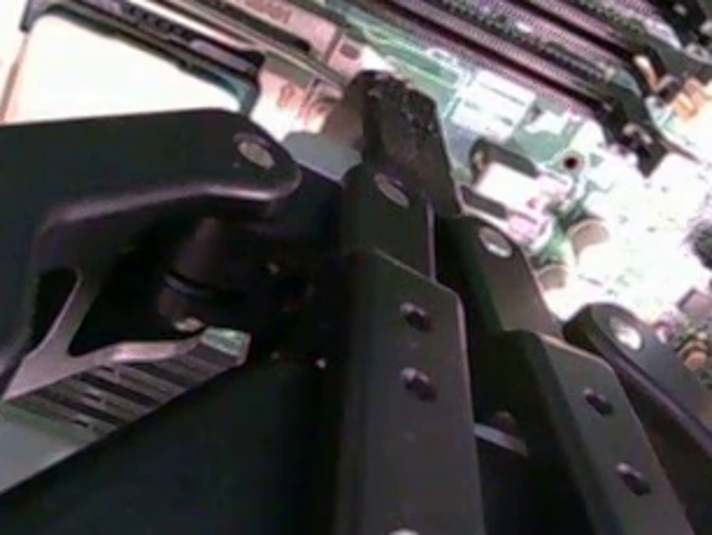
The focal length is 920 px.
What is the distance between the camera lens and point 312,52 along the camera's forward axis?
6.27 inches

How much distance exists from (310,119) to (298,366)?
0.263 ft

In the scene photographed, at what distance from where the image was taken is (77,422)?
0.713 ft

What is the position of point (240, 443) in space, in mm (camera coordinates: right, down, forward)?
(-10, 15, 78)

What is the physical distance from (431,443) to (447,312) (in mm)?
22

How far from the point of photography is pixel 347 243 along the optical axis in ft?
0.36

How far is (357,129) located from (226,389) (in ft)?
0.23

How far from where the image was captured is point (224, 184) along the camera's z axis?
10.4cm

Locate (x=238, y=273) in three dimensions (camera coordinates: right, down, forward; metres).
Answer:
(-0.014, 0.001, 0.112)

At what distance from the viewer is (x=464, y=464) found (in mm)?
79

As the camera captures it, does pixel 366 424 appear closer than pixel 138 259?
Yes

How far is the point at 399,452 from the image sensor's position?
0.250 feet

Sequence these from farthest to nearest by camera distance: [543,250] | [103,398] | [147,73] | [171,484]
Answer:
[103,398], [543,250], [147,73], [171,484]

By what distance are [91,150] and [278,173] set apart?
2.4 cm

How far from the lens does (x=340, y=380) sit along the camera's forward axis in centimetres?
8.3

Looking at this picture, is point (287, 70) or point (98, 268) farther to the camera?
point (287, 70)

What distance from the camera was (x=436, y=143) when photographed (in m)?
0.15

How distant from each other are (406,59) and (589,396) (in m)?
0.08

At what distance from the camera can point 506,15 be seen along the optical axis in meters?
0.15

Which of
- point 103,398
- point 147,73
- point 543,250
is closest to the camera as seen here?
point 147,73

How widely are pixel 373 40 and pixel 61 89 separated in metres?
0.06

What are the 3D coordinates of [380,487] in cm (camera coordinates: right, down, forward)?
(0.2, 1.7, 7.2)

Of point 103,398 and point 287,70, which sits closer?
point 287,70
